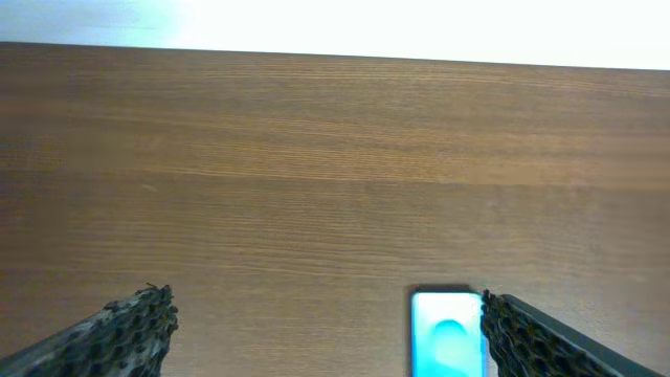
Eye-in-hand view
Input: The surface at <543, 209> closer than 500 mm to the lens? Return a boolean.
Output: True
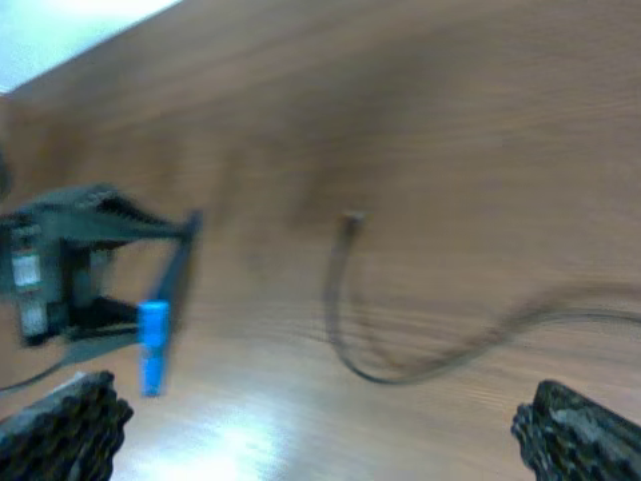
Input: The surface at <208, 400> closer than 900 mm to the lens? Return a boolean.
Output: True
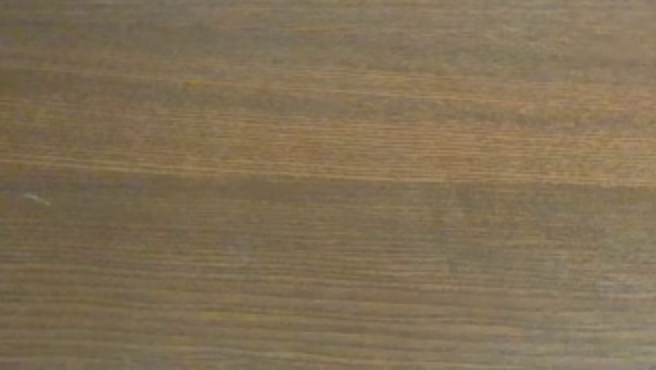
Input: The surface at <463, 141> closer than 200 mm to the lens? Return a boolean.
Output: False
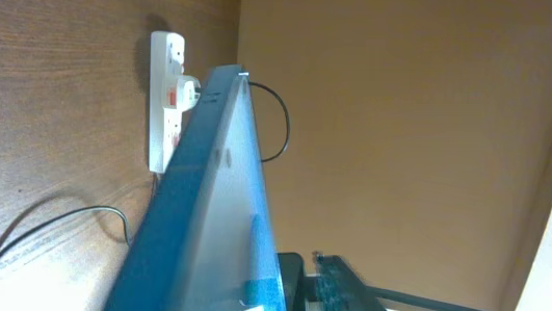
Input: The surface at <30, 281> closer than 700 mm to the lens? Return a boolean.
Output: True
